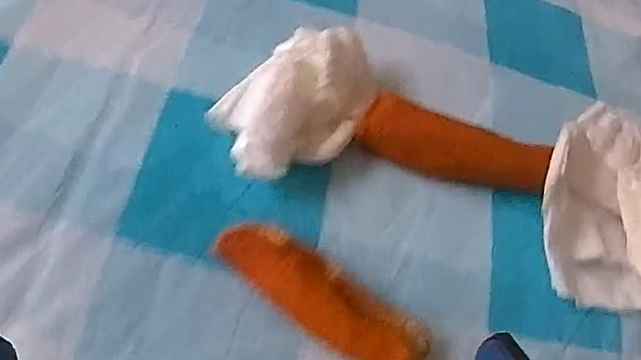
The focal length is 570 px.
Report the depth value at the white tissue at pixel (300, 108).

That's 16.5 cm.

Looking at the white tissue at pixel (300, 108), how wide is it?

The white tissue at pixel (300, 108): about 3.6 cm.

